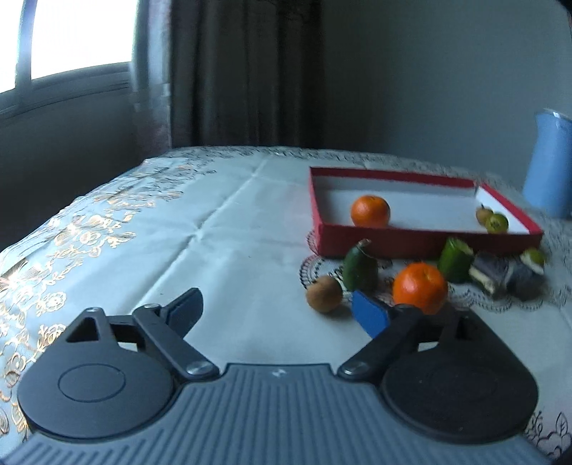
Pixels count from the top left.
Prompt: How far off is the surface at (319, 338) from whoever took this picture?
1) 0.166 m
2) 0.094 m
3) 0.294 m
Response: 1) 0.166 m

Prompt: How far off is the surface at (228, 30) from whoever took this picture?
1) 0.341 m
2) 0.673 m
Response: 2) 0.673 m

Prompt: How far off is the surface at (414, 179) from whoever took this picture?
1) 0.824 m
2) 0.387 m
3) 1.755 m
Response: 2) 0.387 m

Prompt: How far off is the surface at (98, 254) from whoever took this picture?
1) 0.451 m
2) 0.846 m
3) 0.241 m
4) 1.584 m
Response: 3) 0.241 m

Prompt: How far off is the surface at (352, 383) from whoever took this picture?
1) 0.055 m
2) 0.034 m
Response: 1) 0.055 m

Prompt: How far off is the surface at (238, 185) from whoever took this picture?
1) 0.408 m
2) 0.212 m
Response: 1) 0.408 m

